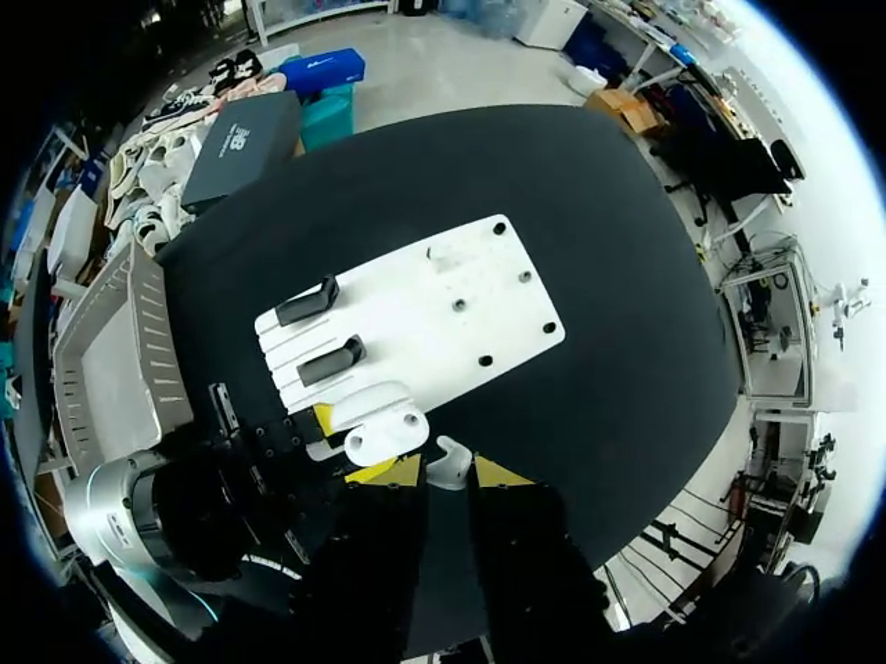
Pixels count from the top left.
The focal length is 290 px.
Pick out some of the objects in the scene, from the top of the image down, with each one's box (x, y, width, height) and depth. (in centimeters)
- teal bin: [300, 84, 53, 67], 76.8 cm
- black handle: [275, 275, 64, 51], 23.7 cm
- black handle: [298, 336, 69, 50], 23.7 cm

